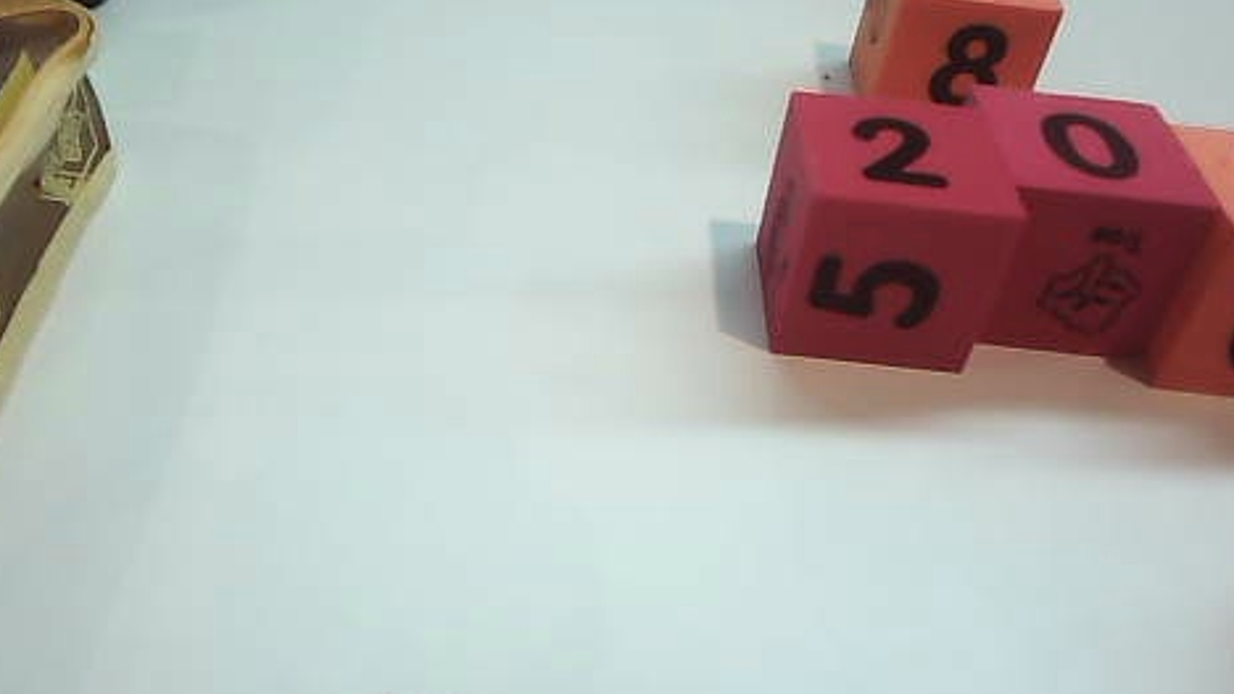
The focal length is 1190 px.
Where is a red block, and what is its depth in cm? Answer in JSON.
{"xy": [892, 222], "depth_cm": 28.6}
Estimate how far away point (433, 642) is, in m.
0.24
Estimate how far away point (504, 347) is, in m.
0.31
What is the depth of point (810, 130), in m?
0.31
